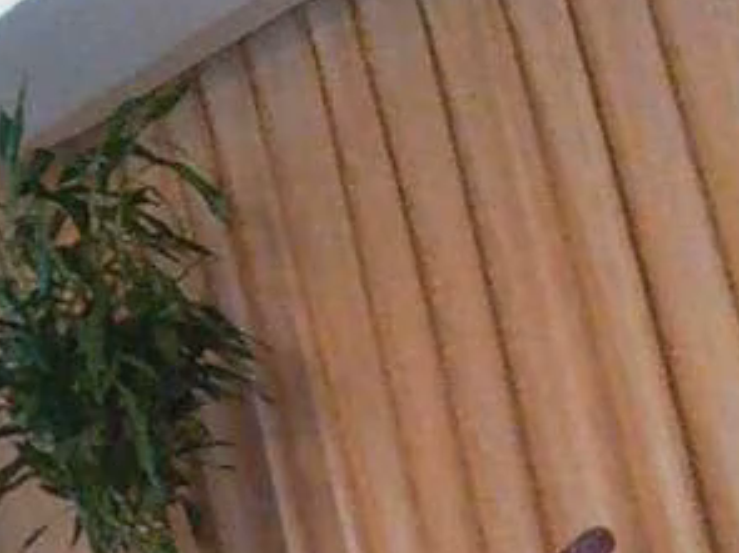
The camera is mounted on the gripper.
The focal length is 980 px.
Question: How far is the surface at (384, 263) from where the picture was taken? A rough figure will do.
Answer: 2.6 metres

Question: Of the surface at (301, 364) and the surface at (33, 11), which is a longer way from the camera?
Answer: the surface at (301, 364)

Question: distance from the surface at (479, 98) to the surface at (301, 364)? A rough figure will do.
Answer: 0.8 metres

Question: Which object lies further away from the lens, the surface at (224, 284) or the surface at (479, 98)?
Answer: the surface at (224, 284)

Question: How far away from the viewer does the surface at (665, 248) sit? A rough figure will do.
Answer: 2.2 metres

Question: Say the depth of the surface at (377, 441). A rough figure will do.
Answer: 2.6 metres

